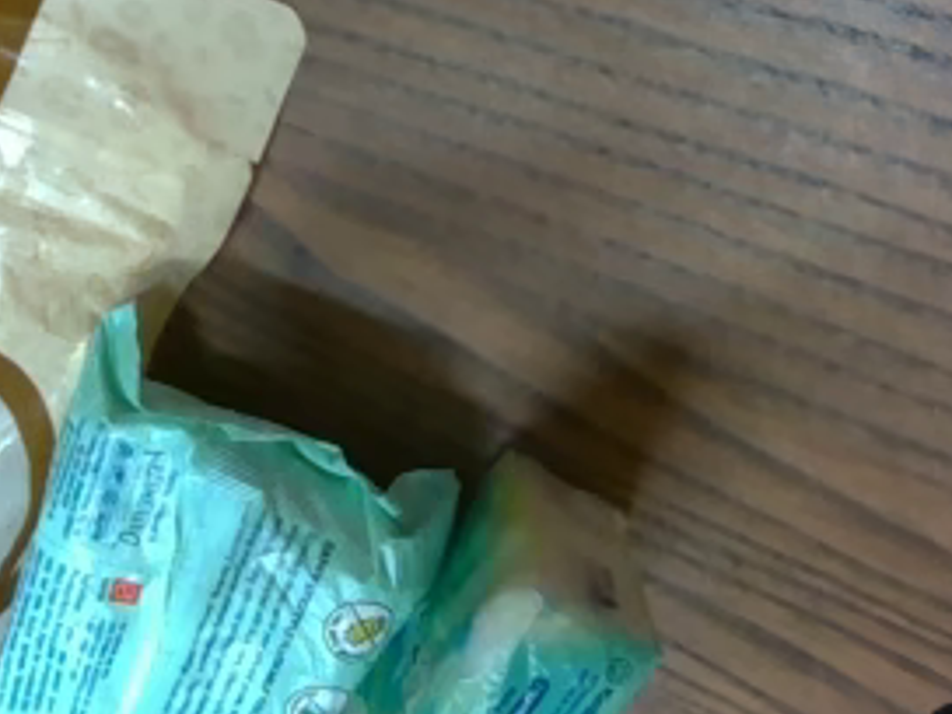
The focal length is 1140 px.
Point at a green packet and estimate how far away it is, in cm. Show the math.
Location: (229, 572)
Edges: (33, 557), (342, 707)
Size in pixels = √((342 − 33)² + (707 − 557)²) = 343 px
Actual size ≈ 6.2 cm
Distance from the camera = focal length × actual size ÷ size in pixels = 1140 × 6.2 ÷ 343 = 20.6 cm
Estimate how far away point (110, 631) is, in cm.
21.2
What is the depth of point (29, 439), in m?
0.216
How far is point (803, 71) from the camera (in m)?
0.187
